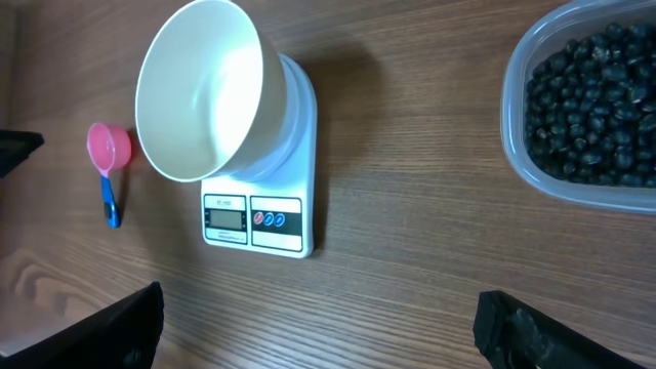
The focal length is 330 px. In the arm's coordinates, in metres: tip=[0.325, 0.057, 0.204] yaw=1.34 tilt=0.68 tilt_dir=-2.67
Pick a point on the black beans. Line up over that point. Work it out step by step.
Black beans: pixel (589, 97)
Where the gripper would land: (441, 240)
Error right in the image ≈ 0.098 m
Error up in the image ≈ 0.096 m
Image right, in the arm's axes = (cos(yaw), sin(yaw)) = (cos(1.34), sin(1.34)) = (0.229, 0.973)
Image up, in the arm's axes = (-sin(yaw), cos(yaw)) = (-0.973, 0.229)
Move = error right × image right + error up × image up = 0.098 × (0.229, 0.973) + 0.096 × (-0.973, 0.229) = (-0.071, 0.117) m
New position = tip + move = (0.325, 0.057) + (-0.071, 0.117) = (0.254, 0.174) m
Length of the move = √((-0.071)² + 0.117²) = 0.137 m
Lined up before the move (within 0.02 m)? 0.137 ≥ 0.02, so no
